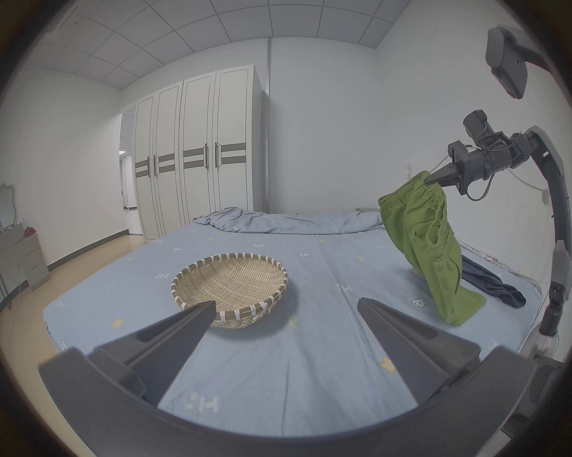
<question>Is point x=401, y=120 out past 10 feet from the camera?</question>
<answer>no</answer>
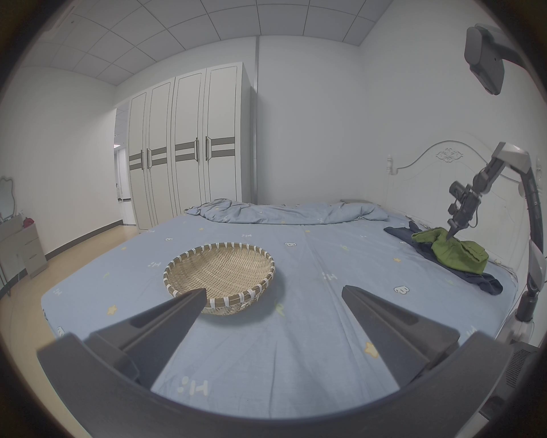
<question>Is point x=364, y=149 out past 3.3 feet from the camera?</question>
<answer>yes</answer>
